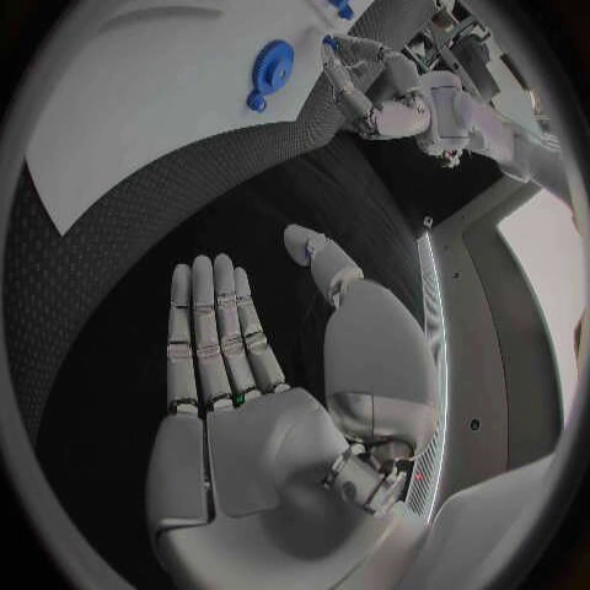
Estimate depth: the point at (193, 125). Around 12.2 centimetres
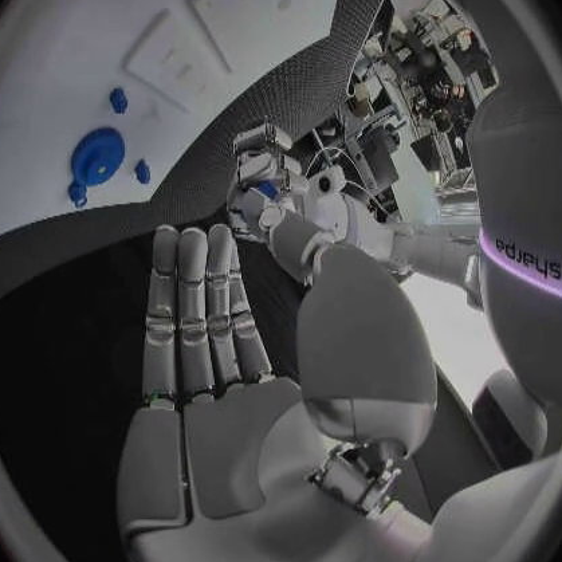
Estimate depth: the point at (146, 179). Around 18.7 centimetres
